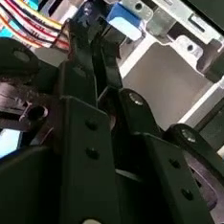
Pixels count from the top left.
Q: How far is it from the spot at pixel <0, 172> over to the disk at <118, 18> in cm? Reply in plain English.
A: Going straight from the spot at pixel <0, 172> to the disk at <118, 18> covers 11.1 cm.
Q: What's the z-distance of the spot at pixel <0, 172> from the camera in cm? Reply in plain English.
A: The range from the camera to the spot at pixel <0, 172> is 7.5 cm.
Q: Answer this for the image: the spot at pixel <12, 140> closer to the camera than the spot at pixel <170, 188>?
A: no
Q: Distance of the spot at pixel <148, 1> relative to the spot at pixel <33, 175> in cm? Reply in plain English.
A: The spot at pixel <33, 175> and the spot at pixel <148, 1> sit about 12.3 cm from each other.
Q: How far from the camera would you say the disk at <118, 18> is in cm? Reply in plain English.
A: Looking through the camera, the disk at <118, 18> is about 16.9 cm away.
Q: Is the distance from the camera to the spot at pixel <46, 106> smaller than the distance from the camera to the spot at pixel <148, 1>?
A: yes
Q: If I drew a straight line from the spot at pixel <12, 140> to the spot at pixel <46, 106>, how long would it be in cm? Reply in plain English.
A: Taking depth into account, the spot at pixel <12, 140> and the spot at pixel <46, 106> are 9.0 cm apart.
